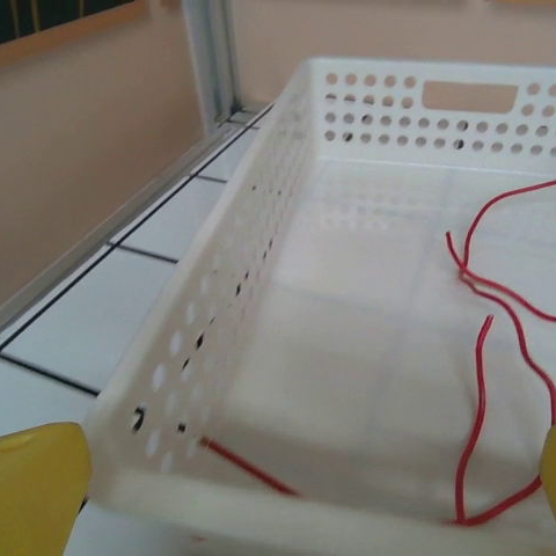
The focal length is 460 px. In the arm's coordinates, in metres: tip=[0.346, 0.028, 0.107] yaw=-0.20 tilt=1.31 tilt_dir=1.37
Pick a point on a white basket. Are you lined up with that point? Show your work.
White basket: at (316, 300)
Spot straight below the gripper: (313, 506)
Offset right in the picture ~ 0.004 m
Offset up in the picture ~ 0.145 m
Picture right, in the arm's axes = (cos(yaw), sin(yaw)) = (cos(-0.20), sin(-0.20)) = (0.980, -0.199)
Picture up, in the arm's axes = (-sin(yaw), cos(yaw)) = (0.199, 0.980)
Move = offset right * picture right + offset up * picture up = 0.004 * (0.980, -0.199) + 0.145 * (0.199, 0.980) = (0.033, 0.141) m
New position = tip + move = (0.346, 0.028) + (0.033, 0.141) = (0.379, 0.169) m
Length of the move = sqrt(0.033**2 + 0.141**2) = 0.145 m
Lined up (within 0.02 m)? 0.145 >= 0.02, so no
